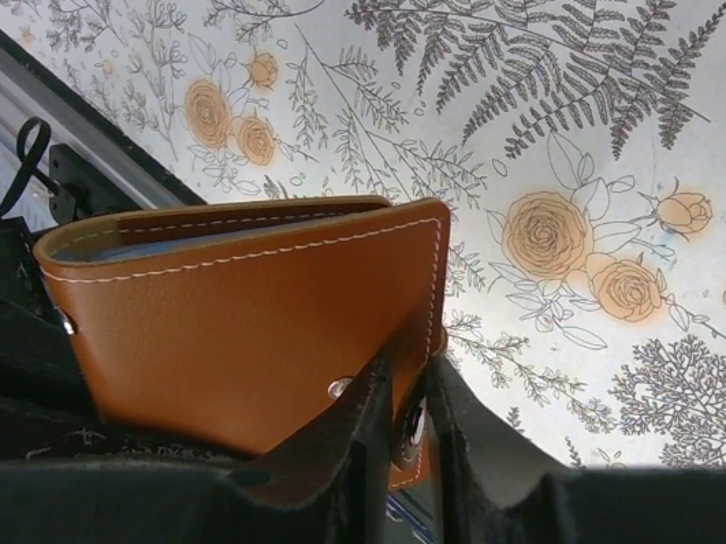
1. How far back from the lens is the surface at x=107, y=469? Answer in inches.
1.4
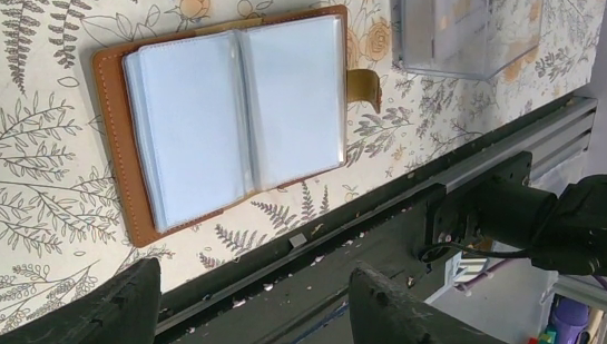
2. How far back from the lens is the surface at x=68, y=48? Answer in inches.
8.2
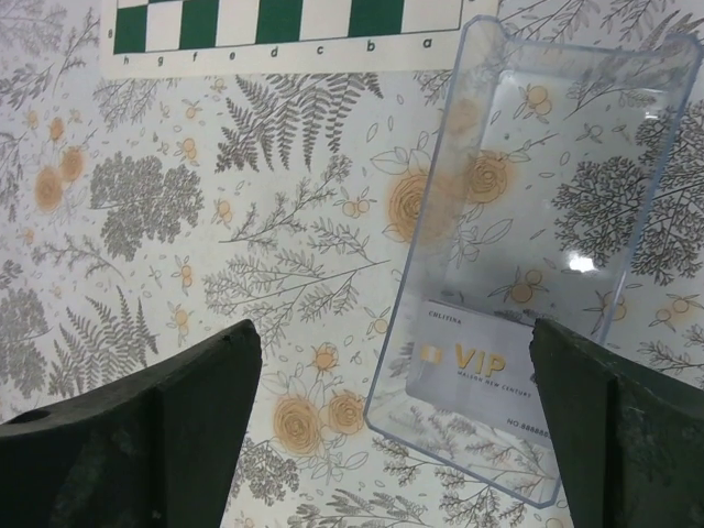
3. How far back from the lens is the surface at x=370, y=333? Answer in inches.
11.9
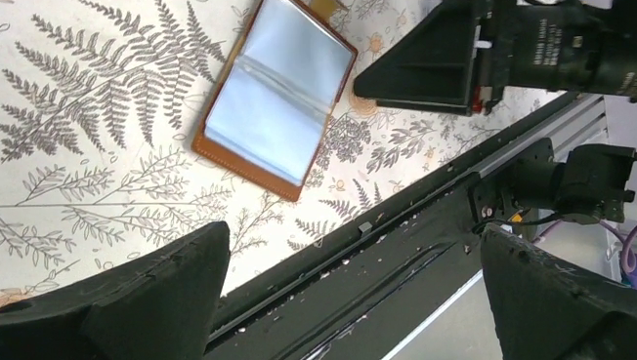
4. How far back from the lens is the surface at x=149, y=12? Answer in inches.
11.9
